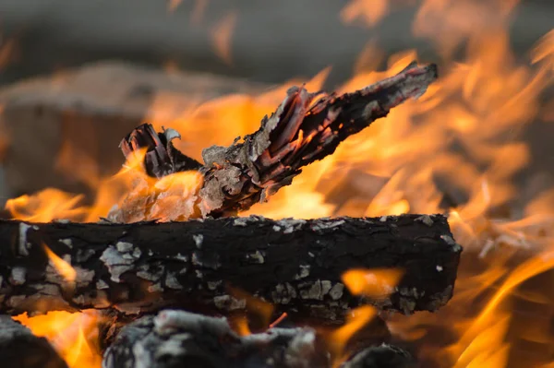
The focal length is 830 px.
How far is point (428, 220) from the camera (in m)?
0.564
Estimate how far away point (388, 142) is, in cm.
84.8
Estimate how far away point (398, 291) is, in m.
0.548
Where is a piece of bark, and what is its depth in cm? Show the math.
Location: (267, 148)
Endpoints: (109, 214), (436, 76)
Apparent span = sqrt((436 - 109)**2 + (214 - 76)**2) = 355 px
Actual span ~ 25.0 cm
Distance from the camera = focal length * actual span / apparent span = 830 * 25.0 / 355 = 58.5 cm
